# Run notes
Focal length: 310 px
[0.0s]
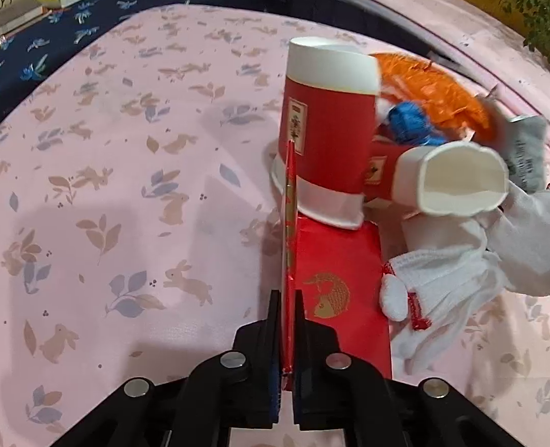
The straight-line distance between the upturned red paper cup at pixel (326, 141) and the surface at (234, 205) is 7.2 cm.
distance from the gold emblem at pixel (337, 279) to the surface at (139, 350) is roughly 10.4 cm
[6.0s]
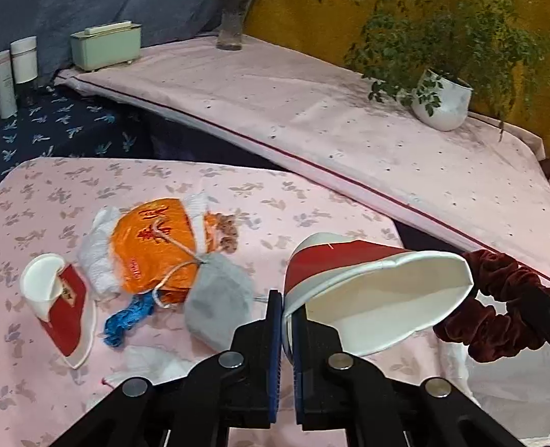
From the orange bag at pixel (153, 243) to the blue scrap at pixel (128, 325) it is 8.0 cm.
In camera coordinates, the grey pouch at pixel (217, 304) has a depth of 26.4 cm.
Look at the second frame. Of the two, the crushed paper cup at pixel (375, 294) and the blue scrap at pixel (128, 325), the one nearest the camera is the crushed paper cup.
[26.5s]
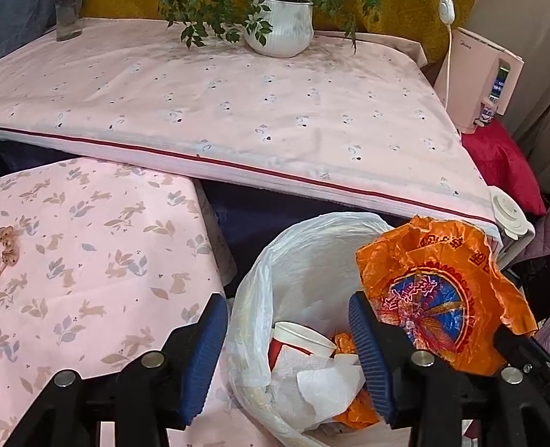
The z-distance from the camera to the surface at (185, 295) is 27.0 cm.
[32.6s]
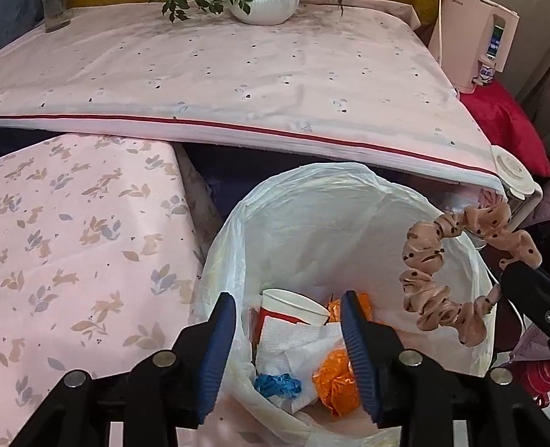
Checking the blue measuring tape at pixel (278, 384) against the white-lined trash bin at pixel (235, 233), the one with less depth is the white-lined trash bin.
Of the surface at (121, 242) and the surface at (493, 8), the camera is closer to the surface at (121, 242).
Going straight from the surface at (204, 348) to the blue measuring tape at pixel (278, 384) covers 29.1 cm.
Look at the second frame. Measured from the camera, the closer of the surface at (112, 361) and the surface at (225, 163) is the surface at (112, 361).
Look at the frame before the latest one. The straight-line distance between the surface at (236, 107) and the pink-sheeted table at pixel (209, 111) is 4.5 cm.
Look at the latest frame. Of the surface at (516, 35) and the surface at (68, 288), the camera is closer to the surface at (68, 288).
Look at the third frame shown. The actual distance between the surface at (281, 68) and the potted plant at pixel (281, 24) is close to 10.2 cm.
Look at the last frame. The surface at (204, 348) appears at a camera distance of 8.4 cm.
